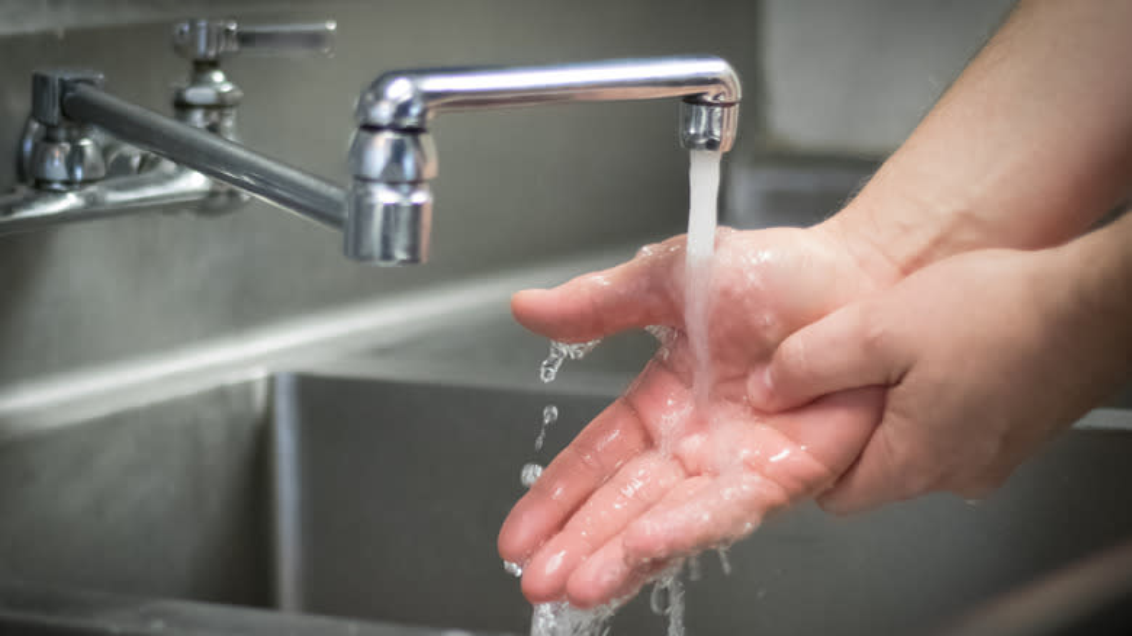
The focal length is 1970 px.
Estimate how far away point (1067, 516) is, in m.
1.00
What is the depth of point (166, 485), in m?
1.04
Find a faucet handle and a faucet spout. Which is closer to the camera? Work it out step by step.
Faucet handle: pixel (248, 38), depth ≈ 95.7 cm
Faucet spout: pixel (492, 87), depth ≈ 71.3 cm
Compare the depths: 71.3 < 95.7
Closer to the camera: faucet spout
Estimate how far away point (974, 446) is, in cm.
84.2
